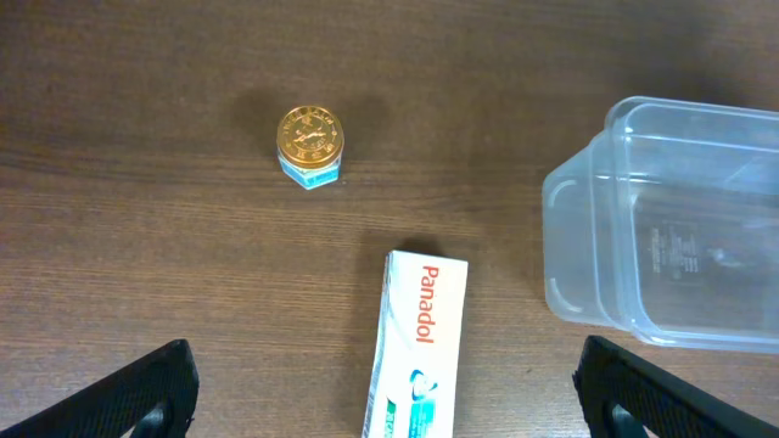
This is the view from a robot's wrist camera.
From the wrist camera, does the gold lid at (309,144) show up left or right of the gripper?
left
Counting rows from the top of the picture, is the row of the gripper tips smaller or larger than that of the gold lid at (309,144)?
larger
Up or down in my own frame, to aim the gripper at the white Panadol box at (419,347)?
down
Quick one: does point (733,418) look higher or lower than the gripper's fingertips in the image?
lower
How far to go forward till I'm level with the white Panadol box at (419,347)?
around 10.9 centimeters
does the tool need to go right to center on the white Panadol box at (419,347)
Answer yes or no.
yes
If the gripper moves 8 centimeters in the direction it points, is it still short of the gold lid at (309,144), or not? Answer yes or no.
yes
